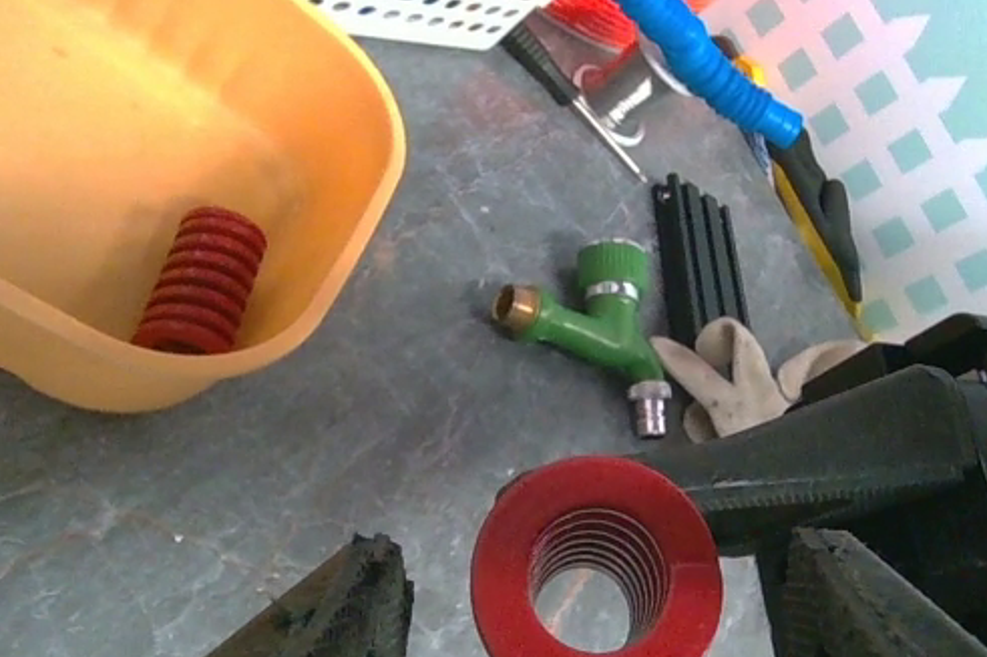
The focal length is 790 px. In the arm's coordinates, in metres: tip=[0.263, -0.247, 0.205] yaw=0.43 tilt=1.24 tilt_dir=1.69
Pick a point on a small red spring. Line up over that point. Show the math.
Small red spring: pixel (200, 296)
Where the gripper would land: (609, 609)
Error right in the picture: about -0.040 m
Error up in the picture: about 0.135 m
Picture right, in the arm's axes = (cos(yaw), sin(yaw)) = (cos(0.43), sin(0.43)) = (0.909, 0.417)
Picture up, in the arm's axes = (-sin(yaw), cos(yaw)) = (-0.417, 0.909)
Move = error right * picture right + error up * picture up = -0.040 * (0.909, 0.417) + 0.135 * (-0.417, 0.909) = (-0.093, 0.106) m
Target = tip + move = (0.263, -0.247) + (-0.093, 0.106) = (0.170, -0.141) m
Distance to move = sqrt((-0.093)^2 + 0.106^2) = 0.141 m
Lined up already (within 0.02 m)? 0.141 >= 0.02, so no
